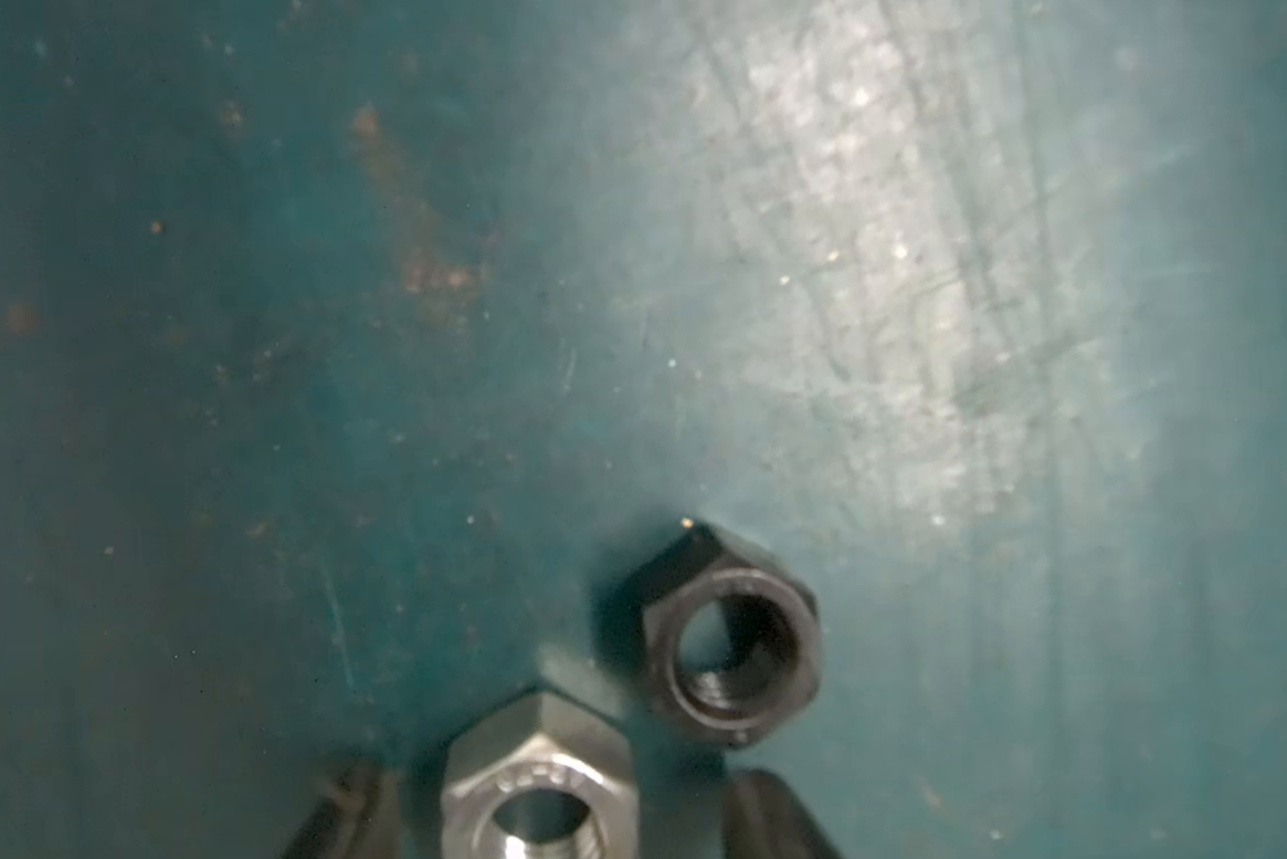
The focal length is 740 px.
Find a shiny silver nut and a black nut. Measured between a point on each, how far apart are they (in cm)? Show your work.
Shiny silver nut: pixel (555, 858), depth ≈ 9.6 cm
Black nut: pixel (724, 705), depth ≈ 9.0 cm
Gap in the image plane ≈ 2.9 cm
Depth gap = 9.6 - 9.0 = 0.6 cm
Total distance = √(gap in the image plane² + depth gap²) = √(2.9² + 0.6²) = 3.0 cm
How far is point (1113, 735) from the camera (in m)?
0.10
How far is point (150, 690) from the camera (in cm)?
9.5
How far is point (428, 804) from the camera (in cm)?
9.8
